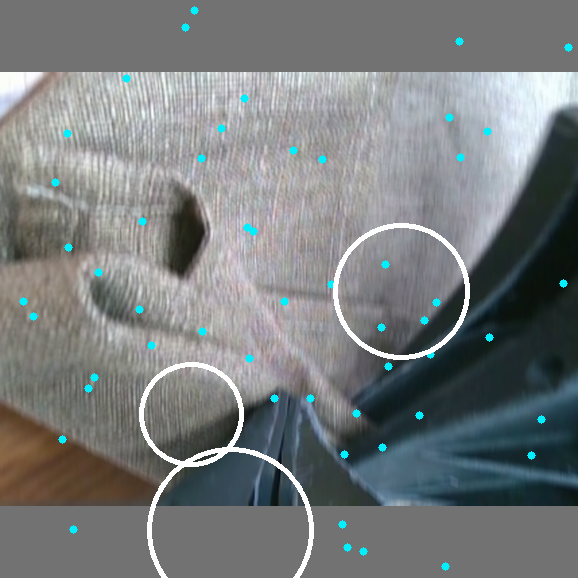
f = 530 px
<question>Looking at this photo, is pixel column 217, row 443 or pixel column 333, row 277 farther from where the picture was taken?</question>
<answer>Pixel column 333, row 277.</answer>
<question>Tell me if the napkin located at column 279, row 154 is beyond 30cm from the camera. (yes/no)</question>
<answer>No.</answer>
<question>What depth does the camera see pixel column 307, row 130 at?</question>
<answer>14.7cm.</answer>
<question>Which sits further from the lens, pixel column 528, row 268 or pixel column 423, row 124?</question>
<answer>Pixel column 423, row 124.</answer>
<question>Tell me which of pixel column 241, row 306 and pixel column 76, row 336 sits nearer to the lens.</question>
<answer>Pixel column 76, row 336.</answer>
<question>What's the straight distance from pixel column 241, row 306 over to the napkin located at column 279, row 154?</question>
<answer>4.2cm.</answer>
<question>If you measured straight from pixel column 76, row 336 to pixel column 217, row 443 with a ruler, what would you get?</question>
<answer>4.7cm.</answer>
